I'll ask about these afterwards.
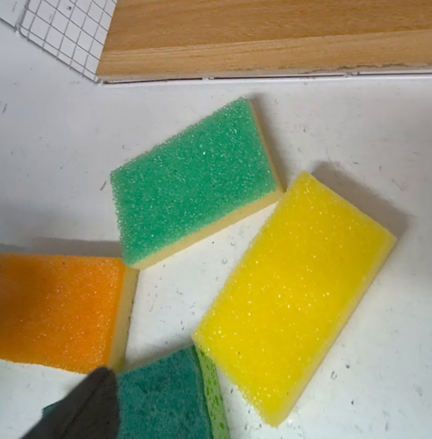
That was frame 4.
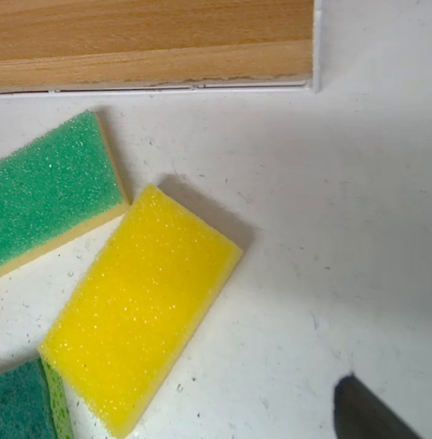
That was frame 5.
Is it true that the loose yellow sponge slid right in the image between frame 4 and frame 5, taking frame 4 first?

no

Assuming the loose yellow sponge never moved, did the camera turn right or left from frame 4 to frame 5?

right

